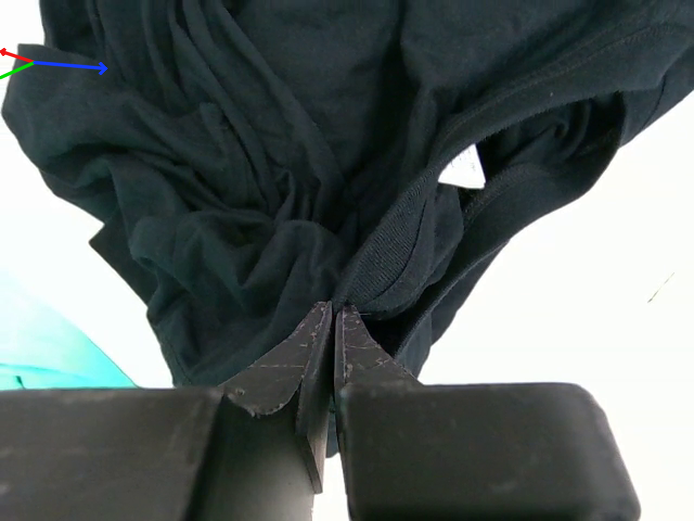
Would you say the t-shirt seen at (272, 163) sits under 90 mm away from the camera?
No
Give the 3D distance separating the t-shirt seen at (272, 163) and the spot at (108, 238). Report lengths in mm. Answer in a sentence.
The Euclidean distance from the t-shirt seen at (272, 163) to the spot at (108, 238) measures 90 mm.
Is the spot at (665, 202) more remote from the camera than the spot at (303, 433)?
Yes
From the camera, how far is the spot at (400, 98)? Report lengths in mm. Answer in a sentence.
The range from the camera to the spot at (400, 98) is 195 mm.
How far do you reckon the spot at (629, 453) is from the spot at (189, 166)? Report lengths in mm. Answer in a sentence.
The vector from the spot at (629, 453) to the spot at (189, 166) has a length of 315 mm.
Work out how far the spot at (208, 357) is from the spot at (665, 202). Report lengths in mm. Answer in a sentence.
Measured in 3D, the distance from the spot at (208, 357) to the spot at (665, 202) is 256 mm.
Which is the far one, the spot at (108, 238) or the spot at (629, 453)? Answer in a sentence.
From the camera's viewpoint, the farther of the spot at (108, 238) and the spot at (629, 453) is the spot at (629, 453).
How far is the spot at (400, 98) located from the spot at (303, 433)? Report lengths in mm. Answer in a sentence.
A straight line from the spot at (400, 98) to the spot at (303, 433) would be 165 mm long.
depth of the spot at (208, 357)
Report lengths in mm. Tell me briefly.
The depth of the spot at (208, 357) is 191 mm.
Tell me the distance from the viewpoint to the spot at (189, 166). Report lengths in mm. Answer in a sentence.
From the lens, the spot at (189, 166) is about 198 mm away.
